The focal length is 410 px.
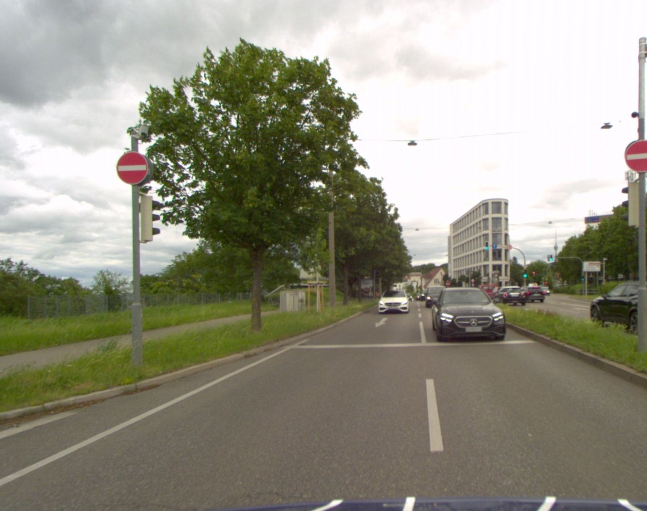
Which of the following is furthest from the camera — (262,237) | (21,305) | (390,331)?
(21,305)

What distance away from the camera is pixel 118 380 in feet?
24.8

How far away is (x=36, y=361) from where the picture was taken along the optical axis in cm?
1098

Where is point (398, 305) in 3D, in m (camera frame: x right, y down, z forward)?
(4.53, 2.91, 23.69)

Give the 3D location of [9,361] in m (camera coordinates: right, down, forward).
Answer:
(-7.07, 2.53, 11.27)

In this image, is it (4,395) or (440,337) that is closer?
(4,395)

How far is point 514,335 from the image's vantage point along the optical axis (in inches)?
480

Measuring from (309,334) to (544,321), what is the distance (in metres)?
7.73

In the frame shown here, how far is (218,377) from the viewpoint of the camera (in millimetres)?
8509

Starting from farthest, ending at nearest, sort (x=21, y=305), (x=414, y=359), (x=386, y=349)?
1. (x=21, y=305)
2. (x=386, y=349)
3. (x=414, y=359)

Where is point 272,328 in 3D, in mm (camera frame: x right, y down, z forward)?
(-1647, 2609, 15187)

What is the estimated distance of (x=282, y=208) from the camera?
13.6 metres

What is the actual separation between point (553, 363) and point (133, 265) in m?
8.29

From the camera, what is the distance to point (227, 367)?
917 centimetres

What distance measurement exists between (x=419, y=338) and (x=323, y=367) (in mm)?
4762

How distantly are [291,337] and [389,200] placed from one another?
17856 mm

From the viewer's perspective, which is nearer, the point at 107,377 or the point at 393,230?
the point at 107,377

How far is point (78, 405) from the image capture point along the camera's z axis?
6587 millimetres

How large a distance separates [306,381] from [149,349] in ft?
14.6

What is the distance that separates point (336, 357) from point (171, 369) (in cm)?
349

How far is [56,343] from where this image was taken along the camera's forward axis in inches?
509

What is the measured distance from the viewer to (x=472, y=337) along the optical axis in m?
12.1
